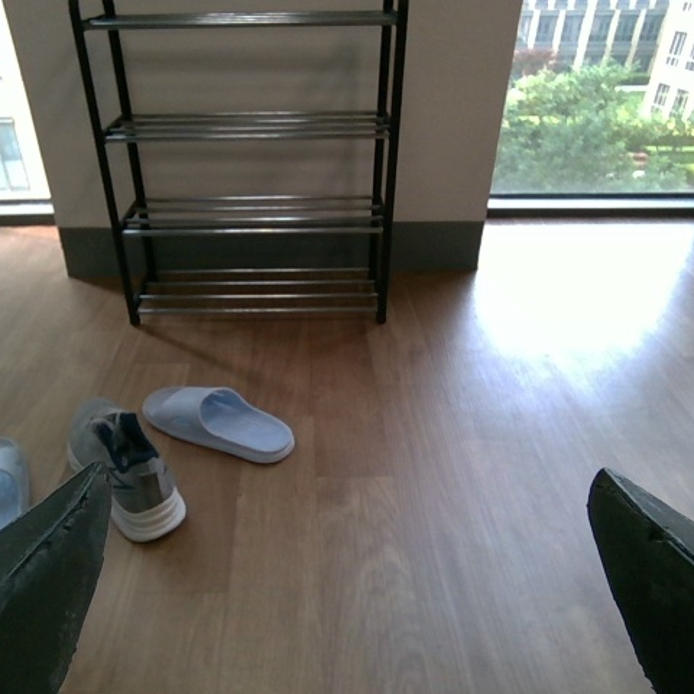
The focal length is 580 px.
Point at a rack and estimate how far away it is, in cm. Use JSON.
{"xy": [127, 130], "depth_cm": 106.6}
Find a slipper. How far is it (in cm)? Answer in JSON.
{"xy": [211, 418], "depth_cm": 83.2}
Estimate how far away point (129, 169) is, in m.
1.21
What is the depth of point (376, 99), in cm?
112.1
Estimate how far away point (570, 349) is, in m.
1.08
